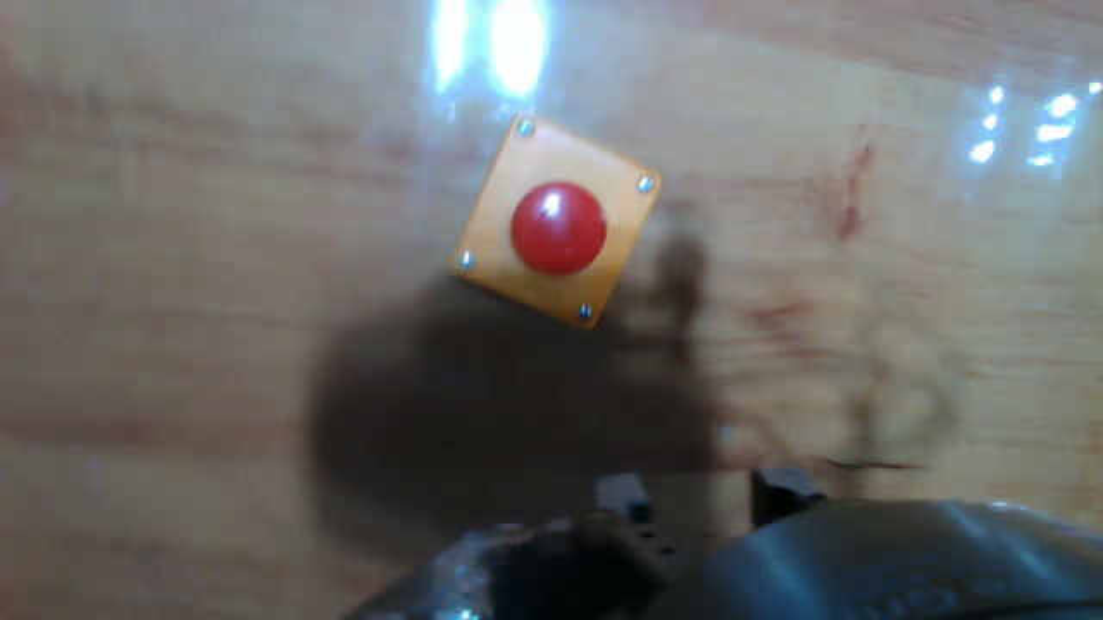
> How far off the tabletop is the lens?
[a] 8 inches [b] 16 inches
[b]
